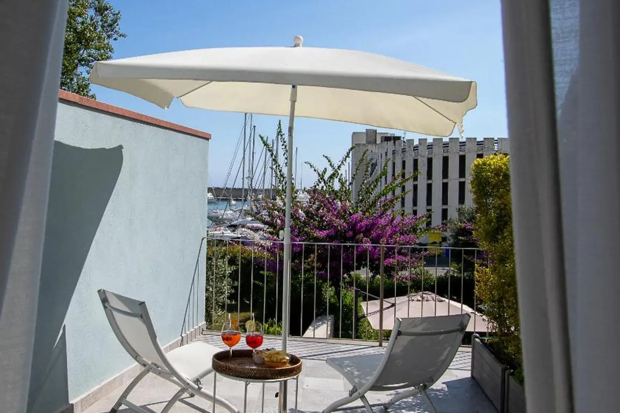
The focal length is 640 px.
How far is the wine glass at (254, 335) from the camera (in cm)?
368.3
